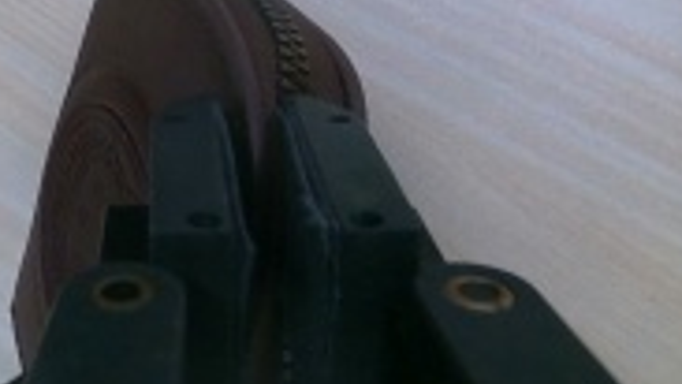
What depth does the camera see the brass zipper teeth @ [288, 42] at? 152 mm
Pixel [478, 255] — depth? 207 mm
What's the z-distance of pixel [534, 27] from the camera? 198 mm
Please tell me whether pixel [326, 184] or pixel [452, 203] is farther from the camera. pixel [452, 203]
